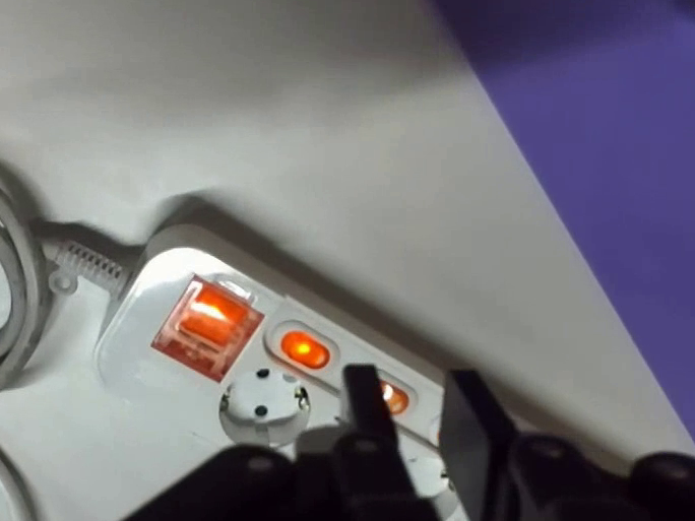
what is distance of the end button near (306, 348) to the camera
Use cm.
30.3 cm
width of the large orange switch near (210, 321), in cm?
3.2 cm
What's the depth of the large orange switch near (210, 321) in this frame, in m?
0.293 m
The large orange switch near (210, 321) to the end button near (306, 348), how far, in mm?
41 mm
